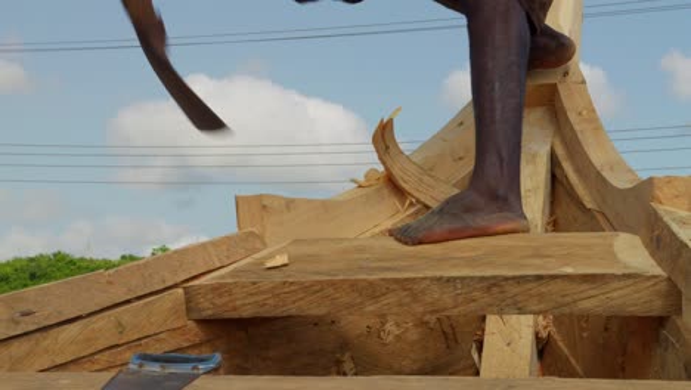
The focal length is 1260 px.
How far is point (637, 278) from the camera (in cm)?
203.8
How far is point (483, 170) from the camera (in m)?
2.52
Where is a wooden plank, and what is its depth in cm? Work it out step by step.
Position in the image: (446, 278)
Opposite edges: (185, 287), (663, 274)
Span in the image = sqrt((663 - 185)^2 + (287 - 274)^2) = 478 px
Physical span: about 80.0 cm
Depth = focal length * physical span / span in the image = 1260 * 80.0 / 478 = 210.9 cm
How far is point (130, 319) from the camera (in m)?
2.10
